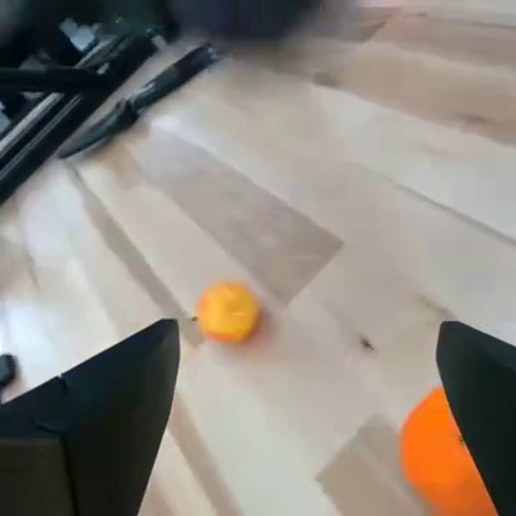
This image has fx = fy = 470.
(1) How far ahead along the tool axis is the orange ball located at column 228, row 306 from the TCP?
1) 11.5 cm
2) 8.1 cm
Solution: 1
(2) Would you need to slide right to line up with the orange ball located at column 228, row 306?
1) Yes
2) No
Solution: 2
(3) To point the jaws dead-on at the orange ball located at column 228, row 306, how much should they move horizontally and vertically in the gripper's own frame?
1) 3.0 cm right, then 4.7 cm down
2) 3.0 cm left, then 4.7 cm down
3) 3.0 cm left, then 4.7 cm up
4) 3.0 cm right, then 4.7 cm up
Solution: 2
